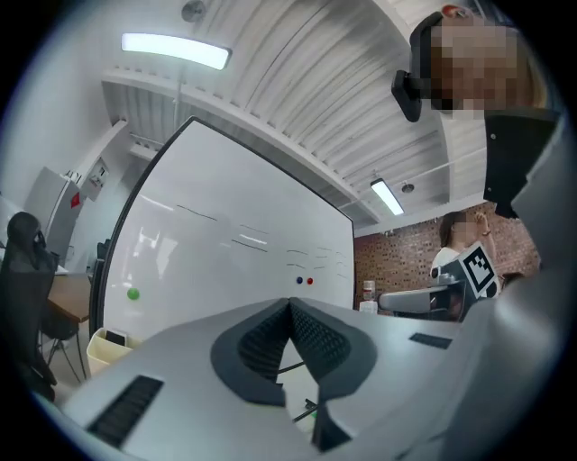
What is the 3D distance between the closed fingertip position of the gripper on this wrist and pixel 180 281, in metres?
0.386

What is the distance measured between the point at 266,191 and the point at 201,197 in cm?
27.4

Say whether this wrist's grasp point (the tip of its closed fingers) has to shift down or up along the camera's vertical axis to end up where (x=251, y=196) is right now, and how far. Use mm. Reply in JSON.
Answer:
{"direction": "up", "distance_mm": 184}

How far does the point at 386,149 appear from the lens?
166.6 centimetres

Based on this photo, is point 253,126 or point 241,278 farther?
point 253,126

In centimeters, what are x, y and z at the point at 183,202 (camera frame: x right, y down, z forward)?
(-33.0, -8.4, 36.0)

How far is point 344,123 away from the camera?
146.3cm

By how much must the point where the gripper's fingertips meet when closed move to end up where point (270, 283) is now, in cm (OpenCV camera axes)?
(-8.2, 15.6, 39.1)

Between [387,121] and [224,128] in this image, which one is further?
[224,128]

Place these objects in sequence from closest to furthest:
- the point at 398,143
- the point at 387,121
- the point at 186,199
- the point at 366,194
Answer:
1. the point at 186,199
2. the point at 387,121
3. the point at 398,143
4. the point at 366,194

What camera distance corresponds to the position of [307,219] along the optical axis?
0.736 metres

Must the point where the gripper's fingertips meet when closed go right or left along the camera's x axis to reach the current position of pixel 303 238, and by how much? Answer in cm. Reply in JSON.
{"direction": "right", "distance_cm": 6.4}

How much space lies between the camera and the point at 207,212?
1.338 ft

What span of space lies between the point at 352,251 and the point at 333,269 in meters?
0.332

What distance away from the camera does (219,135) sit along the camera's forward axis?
19.00 inches

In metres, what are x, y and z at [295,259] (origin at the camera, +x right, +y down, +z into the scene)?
(0.028, 0.141, 0.611)

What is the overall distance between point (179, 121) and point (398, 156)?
3.523 meters

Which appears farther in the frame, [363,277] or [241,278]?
[363,277]

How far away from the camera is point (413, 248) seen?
2.585m

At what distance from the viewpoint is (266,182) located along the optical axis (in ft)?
1.968

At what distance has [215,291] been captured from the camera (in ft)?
1.214

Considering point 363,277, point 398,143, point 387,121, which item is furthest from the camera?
point 363,277

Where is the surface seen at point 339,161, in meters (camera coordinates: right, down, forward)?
(0.851, -1.144, 2.092)

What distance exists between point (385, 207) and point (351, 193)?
1.372 metres

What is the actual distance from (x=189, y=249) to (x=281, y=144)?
183.1cm

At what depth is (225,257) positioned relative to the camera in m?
0.416

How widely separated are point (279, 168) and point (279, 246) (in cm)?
40.3
